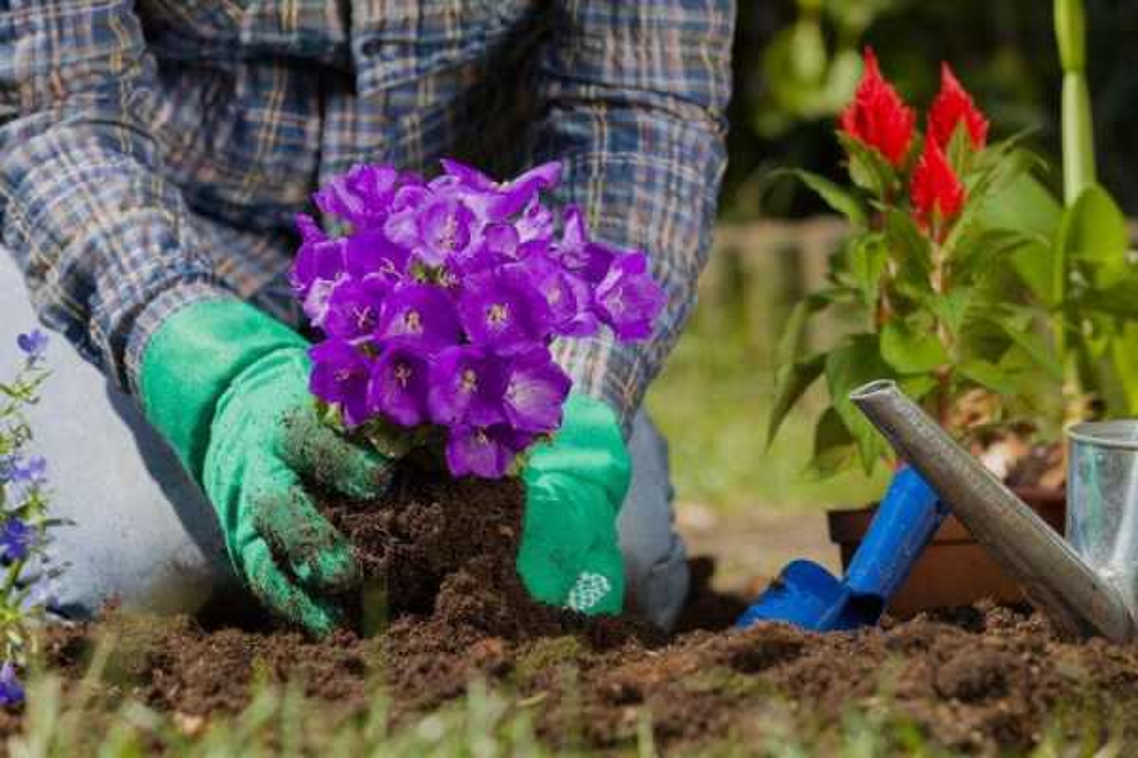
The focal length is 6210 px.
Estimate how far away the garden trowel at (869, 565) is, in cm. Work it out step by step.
Endpoints: (738, 626), (918, 473)
Physical span ~ 12.9 cm
Apparent span = sqrt((918 - 738)**2 + (626 - 473)**2) = 236 px
Depth = focal length * physical span / apparent span = 6210 * 12.9 / 236 = 339.4 cm
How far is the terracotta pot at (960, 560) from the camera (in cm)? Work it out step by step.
Endpoints: (829, 539), (1065, 515)
Physical span ~ 13.5 cm
Apparent span = sqrt((1065 - 829)**2 + (539 - 515)**2) = 237 px
Depth = focal length * physical span / apparent span = 6210 * 13.5 / 237 = 353.7 cm
